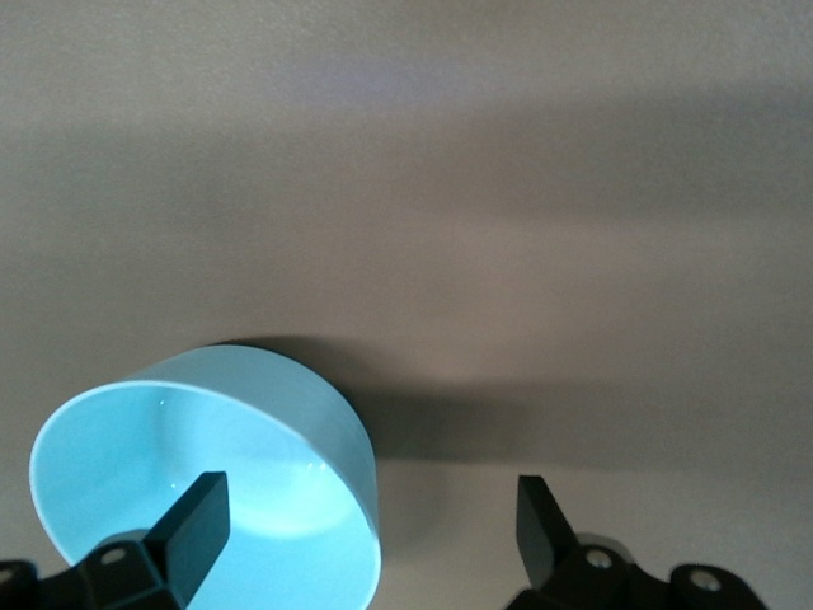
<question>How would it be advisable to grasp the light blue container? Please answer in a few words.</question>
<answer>Gently, by its rim or wall.</answer>
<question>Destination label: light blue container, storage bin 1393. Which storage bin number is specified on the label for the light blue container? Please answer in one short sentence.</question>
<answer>The label specifies storage bin 1393.</answer>
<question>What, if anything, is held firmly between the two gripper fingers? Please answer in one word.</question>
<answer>Nothing</answer>
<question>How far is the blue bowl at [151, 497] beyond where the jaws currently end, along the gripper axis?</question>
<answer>3.7 centimeters</answer>
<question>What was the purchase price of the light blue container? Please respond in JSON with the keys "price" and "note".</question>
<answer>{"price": null, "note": "The price cannot be determined from the photo."}</answer>
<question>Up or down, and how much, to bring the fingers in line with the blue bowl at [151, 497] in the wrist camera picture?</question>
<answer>2.4 centimeters down</answer>
